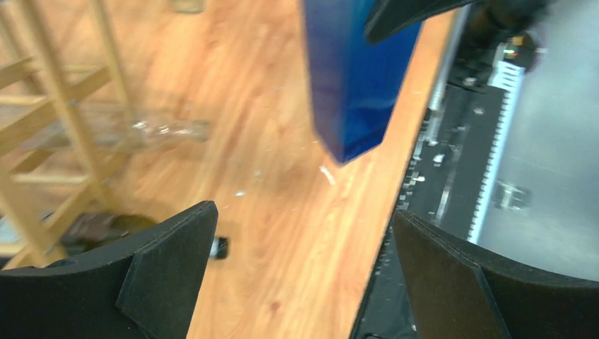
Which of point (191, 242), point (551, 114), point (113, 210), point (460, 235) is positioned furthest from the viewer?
point (551, 114)

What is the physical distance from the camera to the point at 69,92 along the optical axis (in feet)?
1.022

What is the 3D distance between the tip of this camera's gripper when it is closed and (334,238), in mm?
323

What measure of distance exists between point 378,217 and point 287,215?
0.139 metres

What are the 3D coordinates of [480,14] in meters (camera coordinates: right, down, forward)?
(0.274, -0.247, 0.470)

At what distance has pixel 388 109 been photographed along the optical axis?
27.0 centimetres

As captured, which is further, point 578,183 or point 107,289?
point 578,183

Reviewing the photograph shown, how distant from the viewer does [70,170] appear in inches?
18.07

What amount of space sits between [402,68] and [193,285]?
19.8cm

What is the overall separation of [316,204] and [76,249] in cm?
30.5

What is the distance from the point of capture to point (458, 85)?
500 mm

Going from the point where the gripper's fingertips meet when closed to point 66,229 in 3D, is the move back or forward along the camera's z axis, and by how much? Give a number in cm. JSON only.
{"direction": "forward", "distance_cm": 17.2}

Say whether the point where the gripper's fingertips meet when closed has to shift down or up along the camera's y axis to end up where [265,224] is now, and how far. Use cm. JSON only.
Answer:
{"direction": "down", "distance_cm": 6.0}

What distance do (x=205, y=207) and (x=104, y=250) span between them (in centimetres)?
5.1

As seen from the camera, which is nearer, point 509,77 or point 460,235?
point 460,235

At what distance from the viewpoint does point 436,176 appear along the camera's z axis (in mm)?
478

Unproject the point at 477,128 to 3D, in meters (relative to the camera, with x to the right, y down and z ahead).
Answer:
(0.279, -0.072, 0.491)

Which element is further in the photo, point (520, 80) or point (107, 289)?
point (520, 80)

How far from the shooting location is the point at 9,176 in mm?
247

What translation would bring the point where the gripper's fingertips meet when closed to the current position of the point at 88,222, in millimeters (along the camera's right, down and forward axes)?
(-246, 39, 195)

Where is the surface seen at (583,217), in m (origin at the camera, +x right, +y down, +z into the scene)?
(0.438, 0.070, 0.474)

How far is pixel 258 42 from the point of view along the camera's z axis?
503 millimetres

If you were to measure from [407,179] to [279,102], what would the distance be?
0.235 meters

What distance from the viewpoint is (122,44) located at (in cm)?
49.3

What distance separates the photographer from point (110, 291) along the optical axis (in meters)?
0.070

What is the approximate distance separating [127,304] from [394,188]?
0.438 m

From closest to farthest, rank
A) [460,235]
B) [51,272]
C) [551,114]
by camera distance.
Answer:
[51,272] → [460,235] → [551,114]
